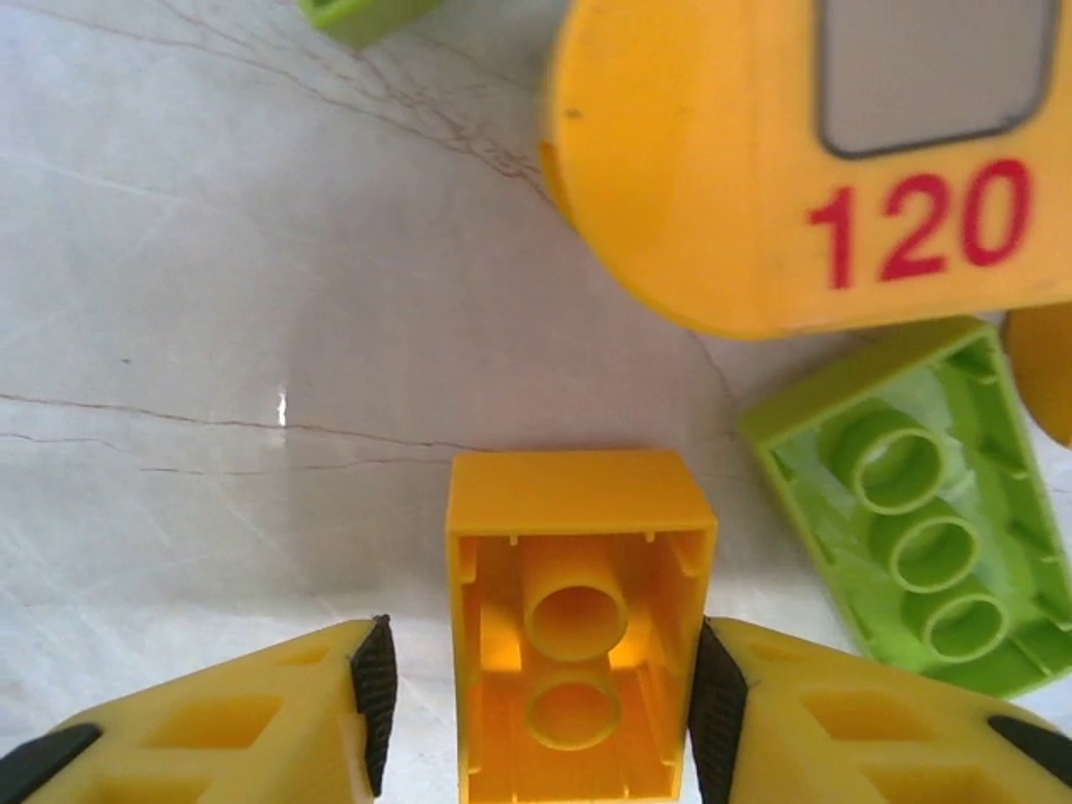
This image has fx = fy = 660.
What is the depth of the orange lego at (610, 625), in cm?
8.4
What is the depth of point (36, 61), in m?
0.07
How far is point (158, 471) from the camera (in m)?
0.10
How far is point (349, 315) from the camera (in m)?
0.09
